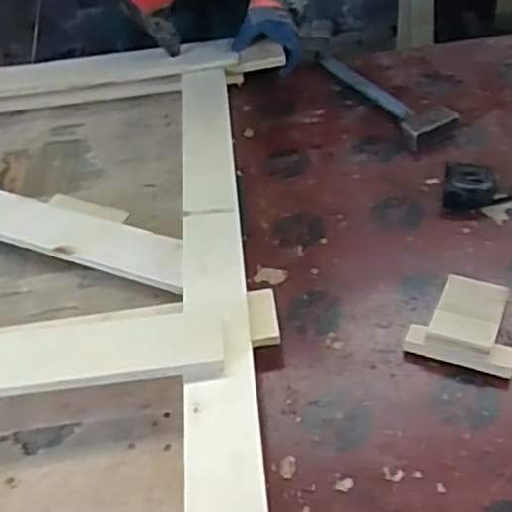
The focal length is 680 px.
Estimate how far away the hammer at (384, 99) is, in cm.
109.0
